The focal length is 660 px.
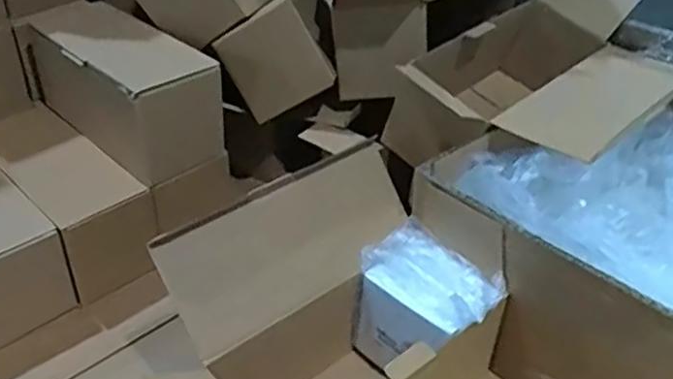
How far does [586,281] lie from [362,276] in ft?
0.529

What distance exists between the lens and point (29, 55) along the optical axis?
69.9 centimetres

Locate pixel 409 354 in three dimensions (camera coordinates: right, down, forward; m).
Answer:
(0.049, 0.111, 0.444)

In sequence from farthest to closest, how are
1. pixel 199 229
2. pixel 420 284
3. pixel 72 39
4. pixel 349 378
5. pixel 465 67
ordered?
pixel 465 67, pixel 72 39, pixel 349 378, pixel 420 284, pixel 199 229

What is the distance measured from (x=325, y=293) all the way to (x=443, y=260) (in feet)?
0.310

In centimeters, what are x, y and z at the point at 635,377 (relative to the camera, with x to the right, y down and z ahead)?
(19.6, 12.4, 44.9)

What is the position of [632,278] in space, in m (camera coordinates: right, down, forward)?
(0.205, 0.063, 0.476)

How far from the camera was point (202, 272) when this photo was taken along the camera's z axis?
1.452 ft

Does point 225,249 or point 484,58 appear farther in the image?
point 484,58

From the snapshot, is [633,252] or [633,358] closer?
[633,358]

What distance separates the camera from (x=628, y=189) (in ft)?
1.971

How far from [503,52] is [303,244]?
1.245ft

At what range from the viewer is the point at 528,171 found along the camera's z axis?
538 millimetres

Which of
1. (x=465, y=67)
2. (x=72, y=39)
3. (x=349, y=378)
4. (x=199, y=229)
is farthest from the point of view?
(x=465, y=67)

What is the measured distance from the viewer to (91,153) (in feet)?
2.056

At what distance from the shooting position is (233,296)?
17.82 inches

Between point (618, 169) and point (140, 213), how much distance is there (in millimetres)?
435

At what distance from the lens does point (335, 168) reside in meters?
0.517

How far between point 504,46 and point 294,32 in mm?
238

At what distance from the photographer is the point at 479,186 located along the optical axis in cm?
50.0

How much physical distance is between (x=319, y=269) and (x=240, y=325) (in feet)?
0.251

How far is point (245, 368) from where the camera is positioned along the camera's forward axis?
459 mm

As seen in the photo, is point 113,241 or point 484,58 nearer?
point 113,241
